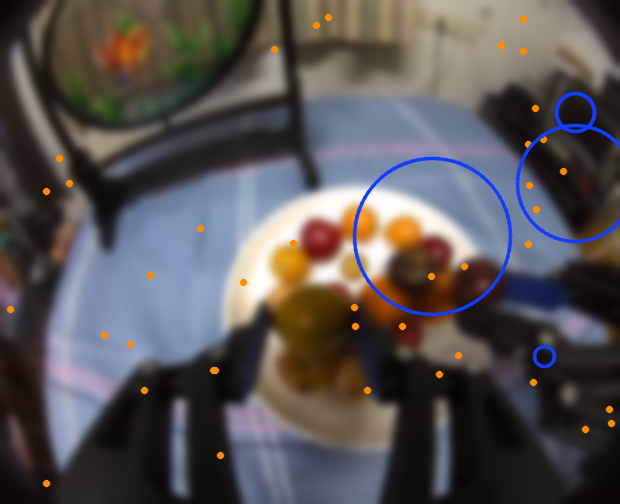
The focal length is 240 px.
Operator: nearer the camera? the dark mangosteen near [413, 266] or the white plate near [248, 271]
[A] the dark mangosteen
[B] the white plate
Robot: A
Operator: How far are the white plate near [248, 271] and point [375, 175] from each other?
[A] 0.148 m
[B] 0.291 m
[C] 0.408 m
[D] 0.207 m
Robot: D
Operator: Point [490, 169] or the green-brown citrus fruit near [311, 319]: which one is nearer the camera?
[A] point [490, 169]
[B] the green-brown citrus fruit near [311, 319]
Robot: B
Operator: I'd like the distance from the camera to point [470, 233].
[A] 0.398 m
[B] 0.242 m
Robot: B
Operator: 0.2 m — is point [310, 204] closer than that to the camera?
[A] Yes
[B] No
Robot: B
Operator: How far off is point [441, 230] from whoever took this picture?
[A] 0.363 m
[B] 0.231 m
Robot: B
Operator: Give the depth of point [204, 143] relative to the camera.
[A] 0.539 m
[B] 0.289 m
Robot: B
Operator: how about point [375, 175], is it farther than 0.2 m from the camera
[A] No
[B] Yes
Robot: B
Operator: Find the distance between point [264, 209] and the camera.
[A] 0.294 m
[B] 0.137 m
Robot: A
